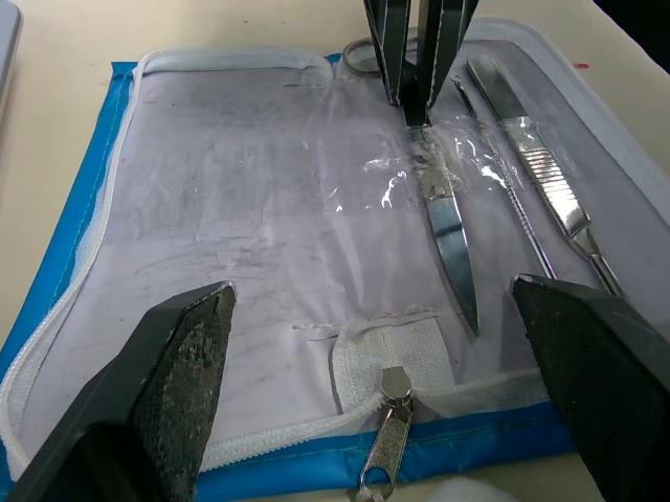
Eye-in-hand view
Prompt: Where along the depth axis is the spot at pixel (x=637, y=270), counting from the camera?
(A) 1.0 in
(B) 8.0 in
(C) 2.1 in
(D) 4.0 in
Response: D

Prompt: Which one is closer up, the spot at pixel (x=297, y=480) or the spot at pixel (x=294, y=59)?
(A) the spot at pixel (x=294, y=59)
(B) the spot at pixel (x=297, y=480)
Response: B

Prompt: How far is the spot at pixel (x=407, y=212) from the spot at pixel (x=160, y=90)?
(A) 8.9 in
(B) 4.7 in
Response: B

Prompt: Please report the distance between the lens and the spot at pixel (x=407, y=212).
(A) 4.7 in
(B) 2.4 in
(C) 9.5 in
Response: A

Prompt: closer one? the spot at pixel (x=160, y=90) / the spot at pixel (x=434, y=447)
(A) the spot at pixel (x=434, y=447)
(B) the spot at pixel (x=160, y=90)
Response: A

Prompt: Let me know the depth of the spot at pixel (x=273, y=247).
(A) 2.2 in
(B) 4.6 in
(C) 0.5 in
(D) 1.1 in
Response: B

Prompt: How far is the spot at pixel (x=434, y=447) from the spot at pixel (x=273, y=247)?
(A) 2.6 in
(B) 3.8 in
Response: A

